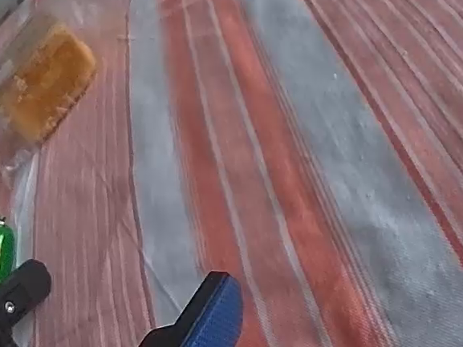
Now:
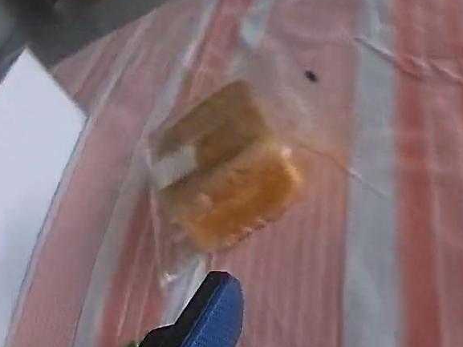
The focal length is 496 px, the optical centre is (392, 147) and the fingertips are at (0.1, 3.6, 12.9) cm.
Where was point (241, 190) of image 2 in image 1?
[47, 72]
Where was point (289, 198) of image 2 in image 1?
[87, 74]
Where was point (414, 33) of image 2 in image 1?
out of view
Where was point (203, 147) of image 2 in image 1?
[17, 55]
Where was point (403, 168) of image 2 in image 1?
[164, 16]
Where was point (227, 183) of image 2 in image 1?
[35, 65]
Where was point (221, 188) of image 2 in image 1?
[31, 70]
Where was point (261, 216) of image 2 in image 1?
[68, 95]
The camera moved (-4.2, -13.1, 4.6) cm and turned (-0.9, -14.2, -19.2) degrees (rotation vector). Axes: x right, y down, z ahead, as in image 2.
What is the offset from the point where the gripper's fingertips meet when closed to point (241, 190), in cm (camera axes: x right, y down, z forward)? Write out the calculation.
In image 1: (47, 72)
Lens distortion: too large to triangulate
Depth by eye ≈ 24.4 cm
Right of the camera ≈ -7.7 cm
Down from the camera ≈ 2.2 cm
Offset = (right, down, depth) − fingertips = (-7.7, 2.2, 24.4) − (0.1, 3.6, 12.9) = (-7.8, -1.4, 11.5) cm
Between the fingers? no
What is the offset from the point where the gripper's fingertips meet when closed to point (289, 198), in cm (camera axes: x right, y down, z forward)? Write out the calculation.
In image 1: (87, 74)
Lens distortion: too large to triangulate
Depth by eye ≈ 25.8 cm
Right of the camera = (x − centre x) × depth ÷ focal length = (289 − 392) × 25.8 ÷ 496 = -5.4 cm
Down from the camera = (y − centre y) × depth ÷ focal length = (198 − 147) × 25.8 ÷ 496 = 2.7 cm
Offset = (right, down, depth) − fingertips = (-5.4, 2.7, 25.8) − (0.1, 3.6, 12.9) = (-5.5, -0.9, 12.9) cm
Between the fingers? no
